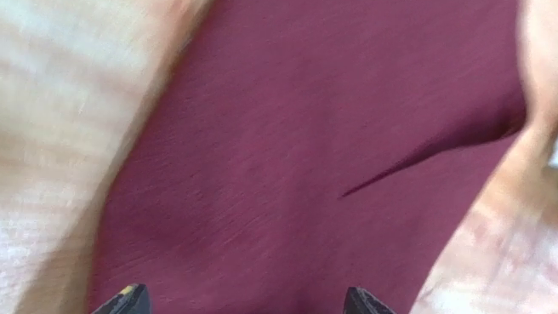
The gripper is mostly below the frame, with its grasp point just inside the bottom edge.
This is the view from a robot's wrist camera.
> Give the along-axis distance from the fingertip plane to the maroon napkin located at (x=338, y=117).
12.4 centimeters.
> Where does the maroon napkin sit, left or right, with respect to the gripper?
Right.
